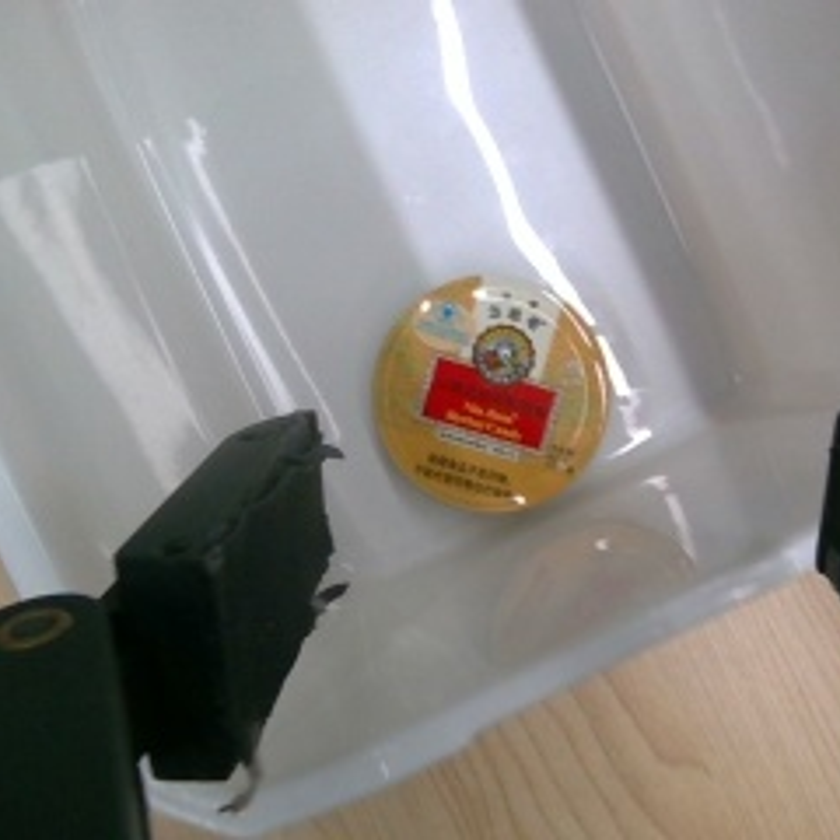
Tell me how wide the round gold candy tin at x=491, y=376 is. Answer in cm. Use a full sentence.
The width of the round gold candy tin at x=491, y=376 is 6.7 cm.
